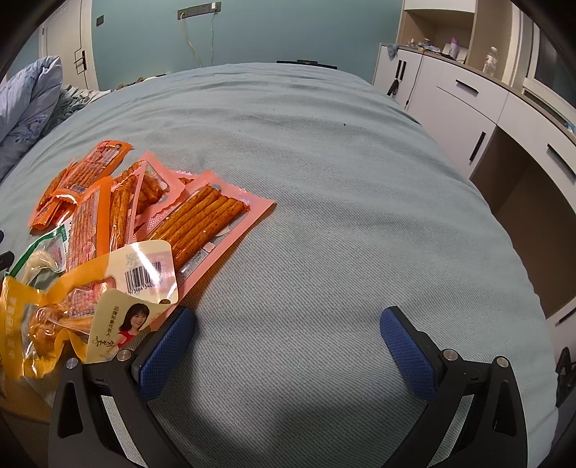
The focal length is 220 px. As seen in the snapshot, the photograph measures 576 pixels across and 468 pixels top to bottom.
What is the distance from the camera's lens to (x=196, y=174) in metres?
0.164

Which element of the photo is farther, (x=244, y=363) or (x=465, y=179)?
(x=465, y=179)

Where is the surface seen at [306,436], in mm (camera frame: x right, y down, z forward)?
(8, 81, 71)

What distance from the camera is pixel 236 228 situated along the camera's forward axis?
0.440 feet

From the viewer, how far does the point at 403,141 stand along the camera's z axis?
0.809 ft

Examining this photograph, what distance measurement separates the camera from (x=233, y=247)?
5.01 inches

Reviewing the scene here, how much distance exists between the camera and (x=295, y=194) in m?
0.159

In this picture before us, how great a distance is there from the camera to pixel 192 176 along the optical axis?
6.40 inches

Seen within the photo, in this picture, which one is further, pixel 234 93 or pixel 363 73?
pixel 363 73

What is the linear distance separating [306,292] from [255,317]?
30mm

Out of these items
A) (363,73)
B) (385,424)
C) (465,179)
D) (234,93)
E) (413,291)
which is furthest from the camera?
(363,73)

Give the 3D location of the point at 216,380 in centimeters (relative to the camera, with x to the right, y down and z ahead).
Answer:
(-3.2, 5.9, 8.3)

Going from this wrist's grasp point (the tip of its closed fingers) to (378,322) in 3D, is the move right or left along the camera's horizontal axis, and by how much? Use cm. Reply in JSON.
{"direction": "right", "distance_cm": 4.5}

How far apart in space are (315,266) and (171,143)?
20.6 cm

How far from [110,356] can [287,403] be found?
88mm

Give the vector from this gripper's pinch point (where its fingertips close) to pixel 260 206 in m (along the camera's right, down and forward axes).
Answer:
(-0.020, -0.063, 0.018)

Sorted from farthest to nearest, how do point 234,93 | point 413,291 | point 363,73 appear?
point 363,73 > point 234,93 > point 413,291

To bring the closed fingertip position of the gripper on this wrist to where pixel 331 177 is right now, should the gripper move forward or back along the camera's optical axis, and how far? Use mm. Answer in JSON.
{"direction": "forward", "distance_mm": 47}

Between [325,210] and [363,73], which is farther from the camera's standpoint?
[363,73]

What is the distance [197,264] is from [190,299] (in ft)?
0.066

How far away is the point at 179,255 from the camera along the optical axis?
11.4 centimetres

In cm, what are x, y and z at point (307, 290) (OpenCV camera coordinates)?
(0.9, 2.3, 11.5)

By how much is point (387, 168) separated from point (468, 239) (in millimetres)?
103

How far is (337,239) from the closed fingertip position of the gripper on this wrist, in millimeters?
50

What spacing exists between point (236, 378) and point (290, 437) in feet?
0.118

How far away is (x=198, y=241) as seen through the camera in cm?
12.2

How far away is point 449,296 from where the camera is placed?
11.6 centimetres
